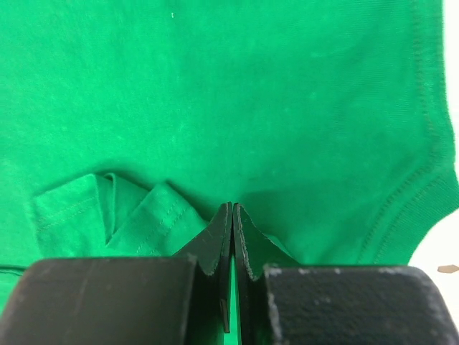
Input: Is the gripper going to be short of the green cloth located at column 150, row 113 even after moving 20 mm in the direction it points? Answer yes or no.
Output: Yes.
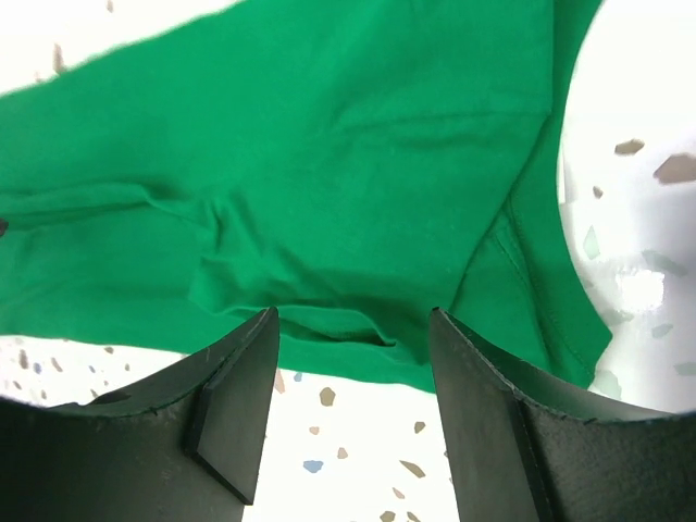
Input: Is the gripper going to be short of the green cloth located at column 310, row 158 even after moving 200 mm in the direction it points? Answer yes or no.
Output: No.
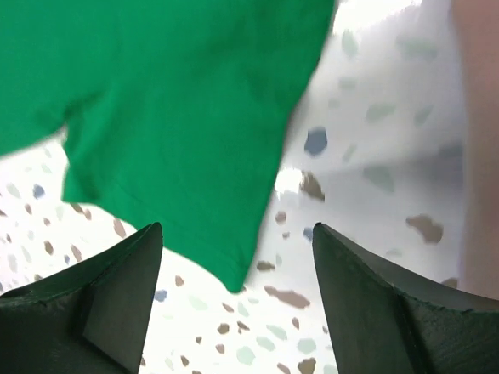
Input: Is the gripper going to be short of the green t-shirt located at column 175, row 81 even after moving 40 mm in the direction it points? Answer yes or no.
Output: Yes.
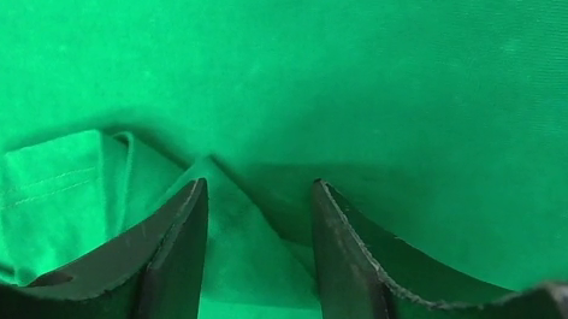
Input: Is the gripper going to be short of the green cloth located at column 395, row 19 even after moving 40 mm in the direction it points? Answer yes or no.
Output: No.
